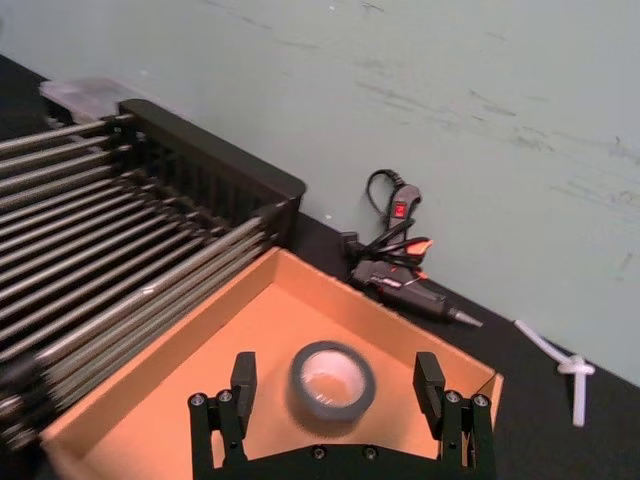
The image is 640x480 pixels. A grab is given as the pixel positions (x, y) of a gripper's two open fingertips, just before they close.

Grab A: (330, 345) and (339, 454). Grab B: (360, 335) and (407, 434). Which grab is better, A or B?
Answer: A

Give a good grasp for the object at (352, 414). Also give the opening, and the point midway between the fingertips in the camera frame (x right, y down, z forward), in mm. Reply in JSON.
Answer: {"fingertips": [[273, 369], [381, 418]], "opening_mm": 81, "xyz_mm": [3, 103, 274]}

